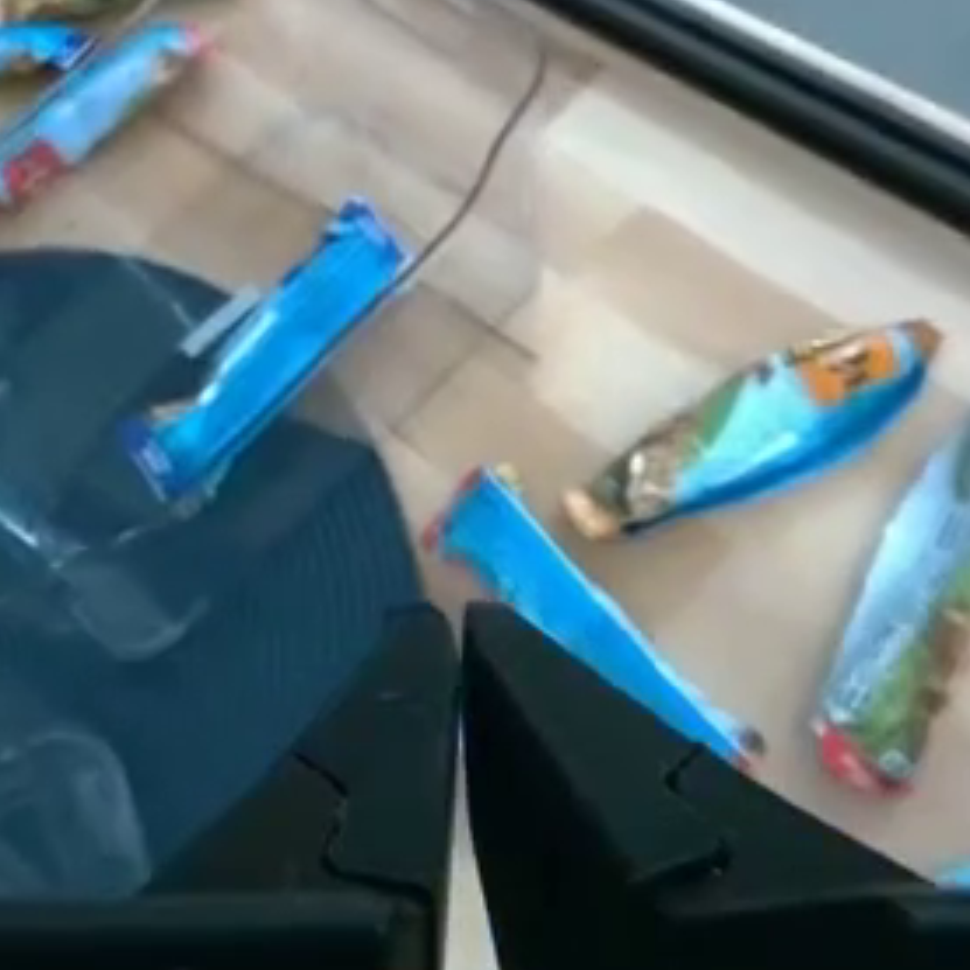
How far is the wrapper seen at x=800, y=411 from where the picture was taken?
Maybe 14.5 inches.

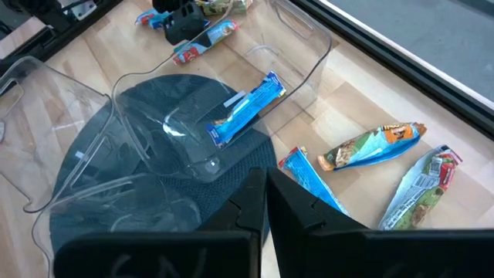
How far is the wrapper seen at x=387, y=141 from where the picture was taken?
Maybe 12.1 inches.

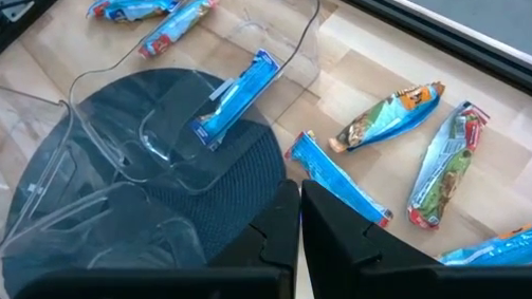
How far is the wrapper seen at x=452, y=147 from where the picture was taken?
Maybe 13.2 inches.

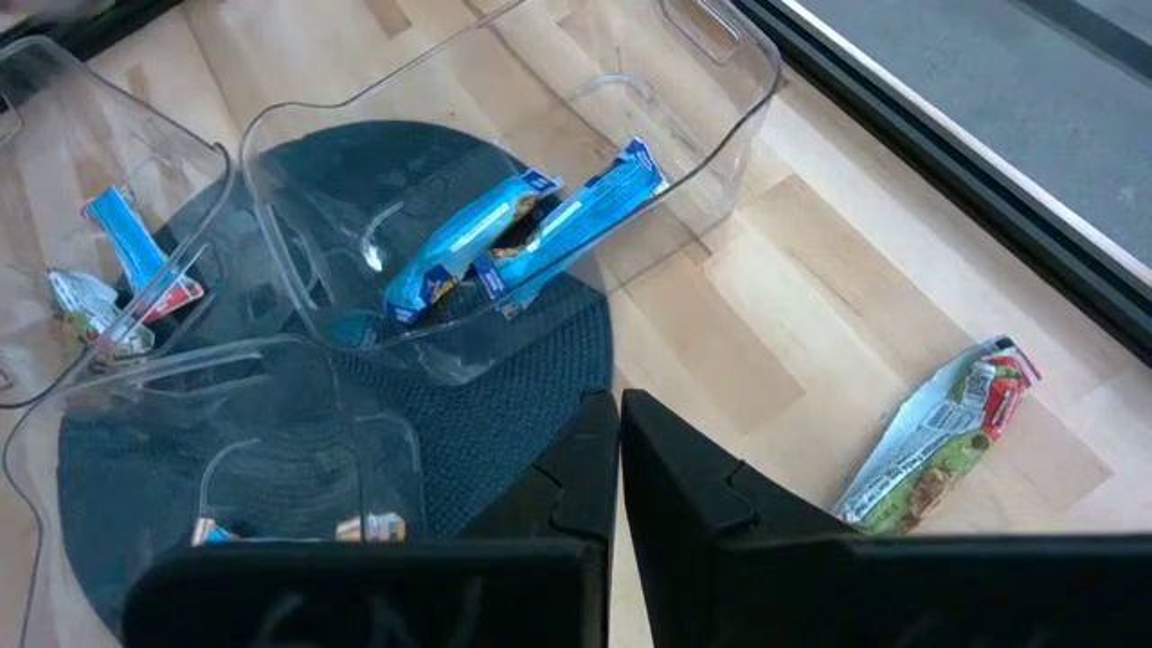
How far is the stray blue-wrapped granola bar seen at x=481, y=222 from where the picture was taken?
Maybe 14.2 inches.

